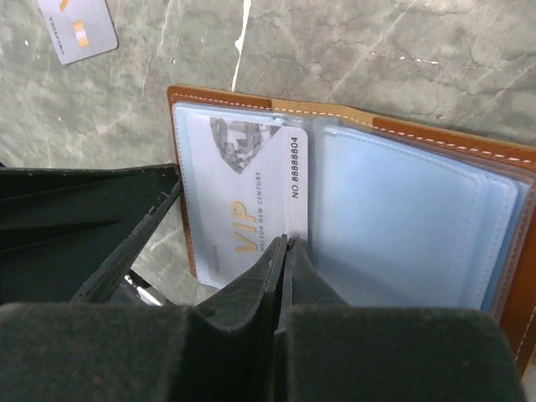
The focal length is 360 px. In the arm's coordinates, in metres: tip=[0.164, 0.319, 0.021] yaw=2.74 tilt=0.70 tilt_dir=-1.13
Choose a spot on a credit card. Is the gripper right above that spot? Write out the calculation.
Credit card: pixel (241, 152)
Where the gripper would land: (301, 234)
Gap right in the picture ≈ -0.018 m
Gap up in the picture ≈ 0.037 m
Picture right, in the arm's axes = (cos(yaw), sin(yaw)) = (cos(2.74), sin(2.74)) = (-0.920, 0.391)
Picture up, in the arm's axes = (-sin(yaw), cos(yaw)) = (-0.391, -0.920)
Move = gap right × picture right + gap up × picture up = -0.018 × (-0.920, 0.391) + 0.037 × (-0.391, -0.920) = (0.002, -0.041) m
Target = tip + move = (0.164, 0.319) + (0.002, -0.041) = (0.166, 0.278) m
Length of the move = √(0.002² + (-0.041)²) = 0.041 m
Lined up (within 0.02 m)? 0.041 ≥ 0.02, so no
